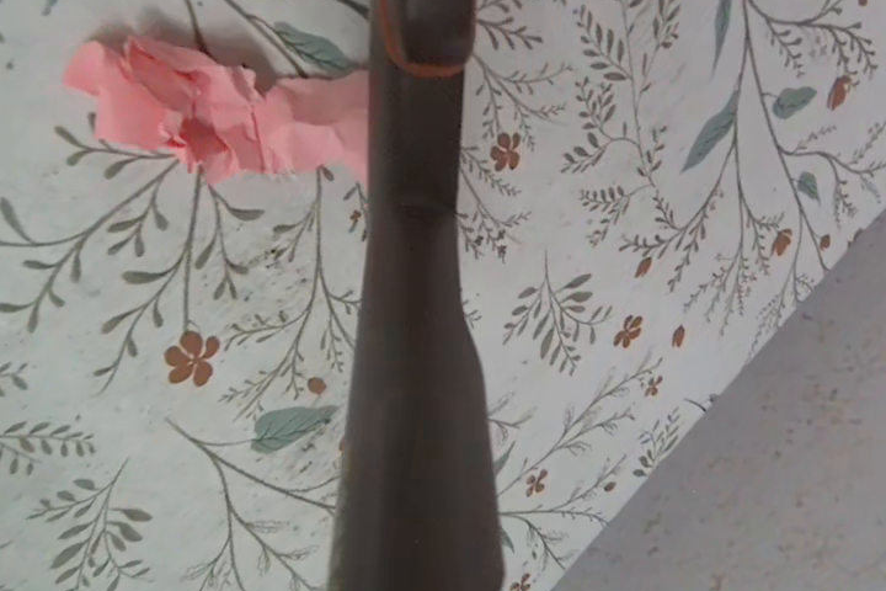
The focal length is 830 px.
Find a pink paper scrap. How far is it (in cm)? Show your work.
Location: (217, 112)
Edges: (207, 181), (224, 64)
Apparent size = sqrt((224 - 207)**2 + (181 - 64)**2) = 118 px
Physical size ~ 3.2 cm
Depth = focal length * physical size / apparent size = 830 * 3.2 / 118 = 22.5 cm
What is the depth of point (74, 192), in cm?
22.0
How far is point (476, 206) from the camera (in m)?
0.301
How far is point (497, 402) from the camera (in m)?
0.349
